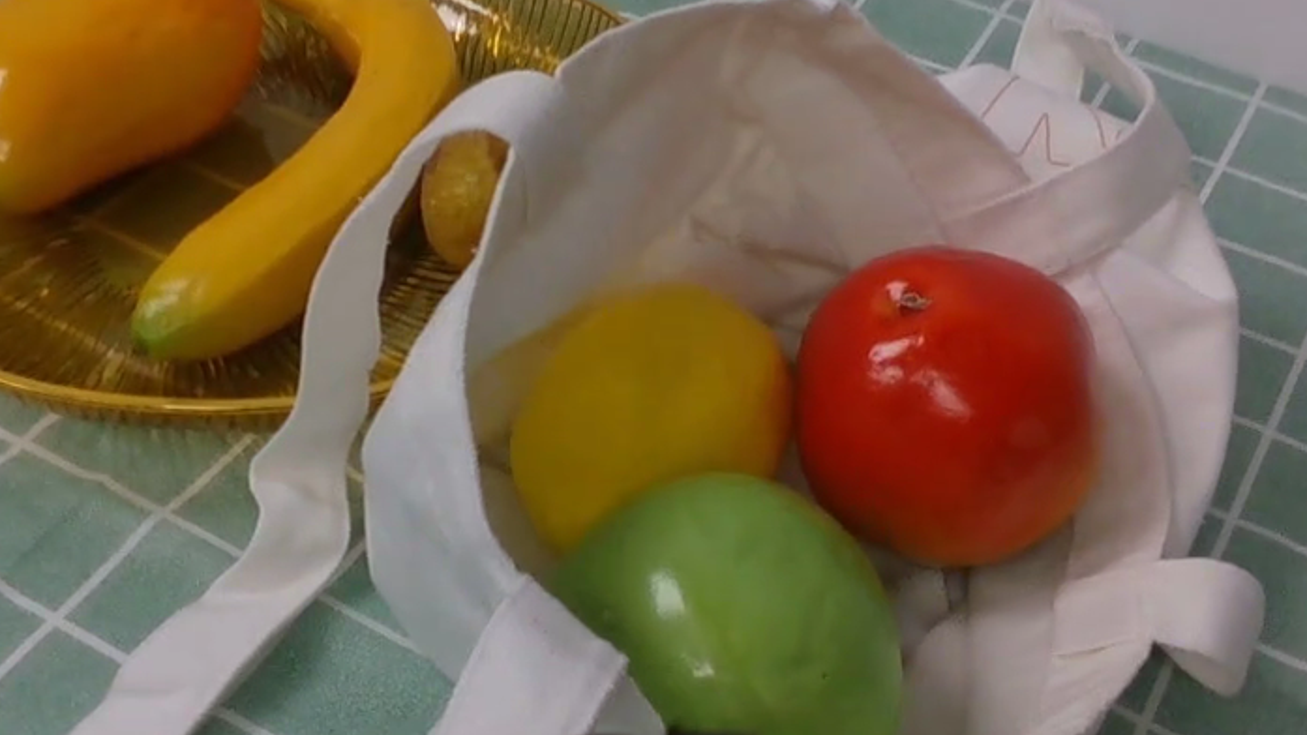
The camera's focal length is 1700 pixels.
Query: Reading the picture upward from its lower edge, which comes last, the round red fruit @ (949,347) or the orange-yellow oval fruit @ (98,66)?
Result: the orange-yellow oval fruit
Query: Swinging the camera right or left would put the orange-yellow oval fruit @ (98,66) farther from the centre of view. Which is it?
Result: right
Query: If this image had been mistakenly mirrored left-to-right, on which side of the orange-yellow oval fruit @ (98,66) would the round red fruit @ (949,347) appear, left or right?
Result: left
